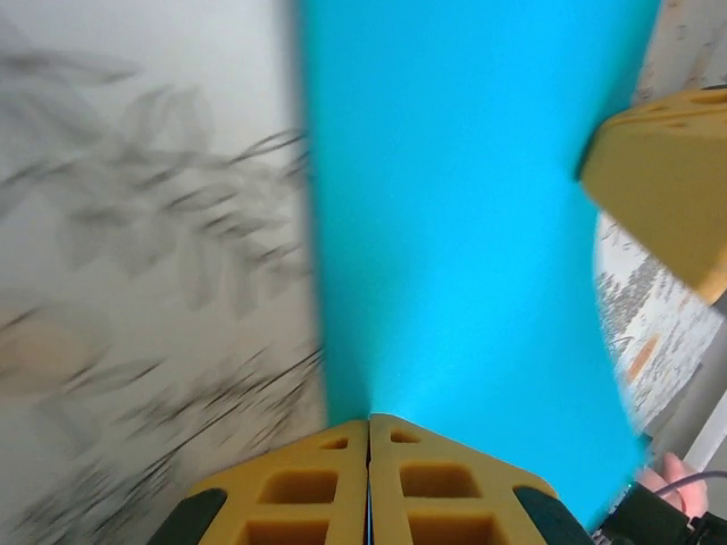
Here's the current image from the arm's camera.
<question>Find the distance between the sheet @ (466, 227) and the spot at (427, 178). [cm]</question>
<answer>1.8 centimetres.</answer>
<question>closer to camera: the spot at (417, 405) or the spot at (427, 178)?</question>
<answer>The spot at (427, 178).</answer>
<question>I want to know how far the sheet @ (466, 227) is from the camera. [cm]</question>
<answer>8.7 centimetres.</answer>
<question>The spot at (395, 90) and the spot at (381, 343): which one is nearer to the camera?</question>
<answer>The spot at (395, 90).</answer>
